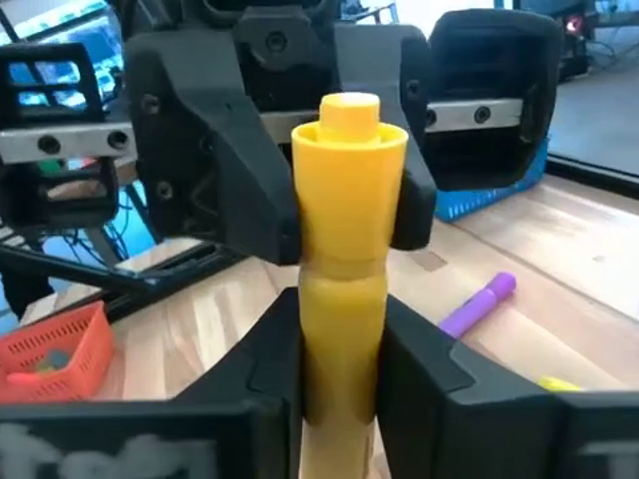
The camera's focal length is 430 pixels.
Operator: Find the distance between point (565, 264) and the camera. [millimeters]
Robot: Approx. 392 mm
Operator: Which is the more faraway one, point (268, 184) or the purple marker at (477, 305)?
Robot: The purple marker at (477, 305)
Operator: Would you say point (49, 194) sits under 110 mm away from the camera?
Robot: No
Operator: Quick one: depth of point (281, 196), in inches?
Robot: Approx. 2.9 in
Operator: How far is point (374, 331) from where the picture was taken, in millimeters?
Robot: Approx. 81 mm
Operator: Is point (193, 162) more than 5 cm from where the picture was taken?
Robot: Yes
